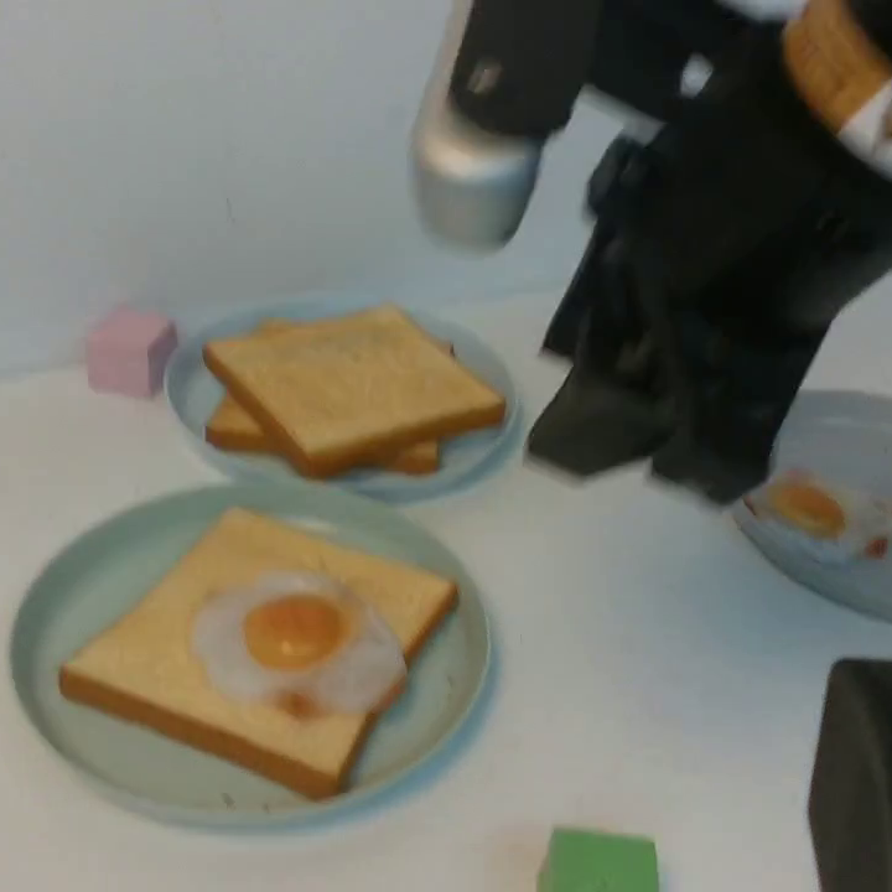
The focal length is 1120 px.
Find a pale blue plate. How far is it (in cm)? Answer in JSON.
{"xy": [193, 397], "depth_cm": 60.9}
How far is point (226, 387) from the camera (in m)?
0.59
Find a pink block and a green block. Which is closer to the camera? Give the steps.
Pink block: at (130, 348), depth ≈ 59.6 cm
Green block: at (599, 860), depth ≈ 37.5 cm
Depths: 37.5 < 59.6
Closer: green block
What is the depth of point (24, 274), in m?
0.58
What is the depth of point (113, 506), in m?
0.54
